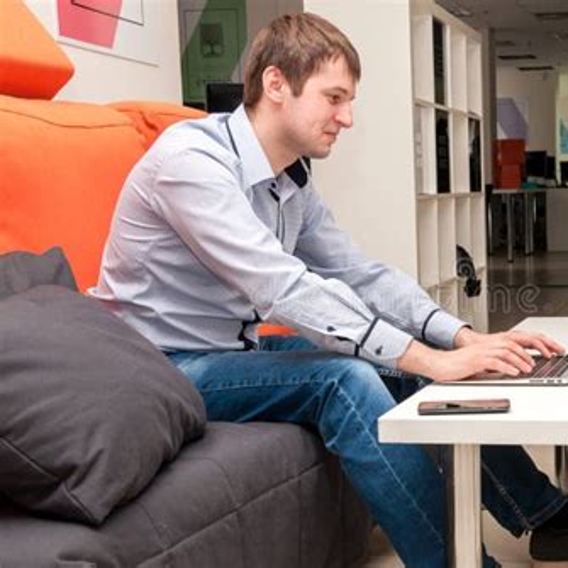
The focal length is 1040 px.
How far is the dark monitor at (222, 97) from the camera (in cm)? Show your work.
Opposite edges: (205, 97), (242, 97)
True size ≈ 12.0 cm
Apparent size = 242 - 205 = 37 px
Depth = focal length × true size / apparent size = 1040 × 12.0 / 37 = 337.3 cm
